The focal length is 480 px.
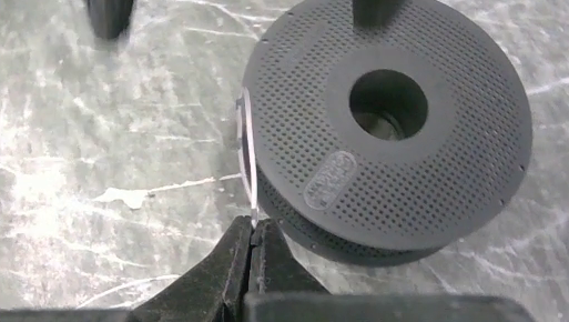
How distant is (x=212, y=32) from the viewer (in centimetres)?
41.7

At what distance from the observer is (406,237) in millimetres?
294

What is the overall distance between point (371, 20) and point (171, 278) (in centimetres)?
24.2

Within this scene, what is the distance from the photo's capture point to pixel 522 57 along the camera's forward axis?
437 millimetres

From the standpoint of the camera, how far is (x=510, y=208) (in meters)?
0.380

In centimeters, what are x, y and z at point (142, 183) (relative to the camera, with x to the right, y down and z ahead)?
(-10.7, 1.7, 36.0)

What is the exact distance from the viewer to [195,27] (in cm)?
41.8

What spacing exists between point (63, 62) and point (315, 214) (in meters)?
0.251

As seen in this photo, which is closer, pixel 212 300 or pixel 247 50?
pixel 212 300

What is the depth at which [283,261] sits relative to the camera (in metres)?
0.103

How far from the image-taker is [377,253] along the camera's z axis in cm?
32.8

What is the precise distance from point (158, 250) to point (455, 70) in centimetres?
24.7

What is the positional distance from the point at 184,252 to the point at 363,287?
0.429ft

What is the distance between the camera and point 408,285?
0.349m

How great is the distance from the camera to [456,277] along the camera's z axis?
35.5cm

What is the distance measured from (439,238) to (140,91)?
10.00 inches

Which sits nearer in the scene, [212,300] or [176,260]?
[212,300]

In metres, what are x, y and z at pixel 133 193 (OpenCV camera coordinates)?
(-0.113, 0.024, 0.357)

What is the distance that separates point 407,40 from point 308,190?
0.452ft

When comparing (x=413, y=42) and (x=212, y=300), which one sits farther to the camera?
(x=413, y=42)

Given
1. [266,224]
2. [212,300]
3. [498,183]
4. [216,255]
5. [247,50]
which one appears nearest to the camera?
[212,300]

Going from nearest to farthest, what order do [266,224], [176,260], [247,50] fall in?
[266,224], [176,260], [247,50]

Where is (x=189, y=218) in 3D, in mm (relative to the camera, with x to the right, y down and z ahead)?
(-71, 42, 354)
